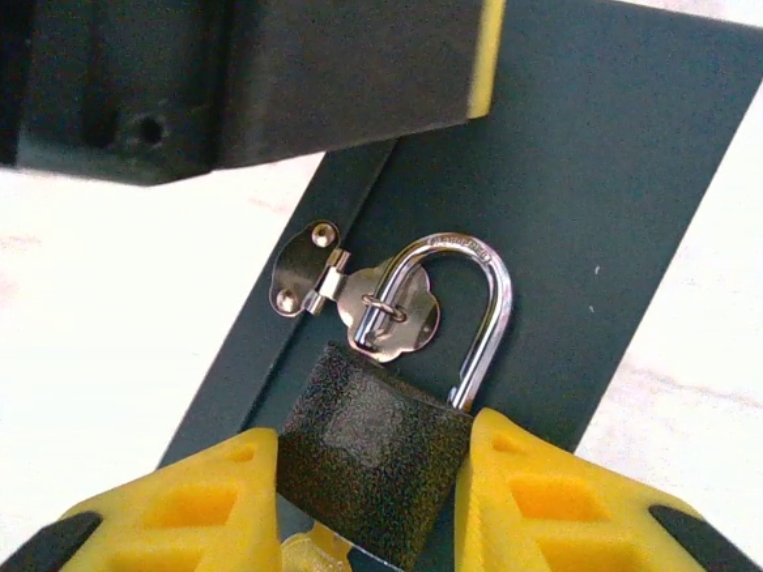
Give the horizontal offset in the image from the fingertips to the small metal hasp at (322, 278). Looks like 0.4 inches left.
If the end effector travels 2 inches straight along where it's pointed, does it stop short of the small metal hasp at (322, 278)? Nope
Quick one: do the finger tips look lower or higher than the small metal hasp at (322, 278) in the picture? In the picture, the finger tips appear lower than the small metal hasp at (322, 278).
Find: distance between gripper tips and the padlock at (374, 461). Something like 0.2 inches.
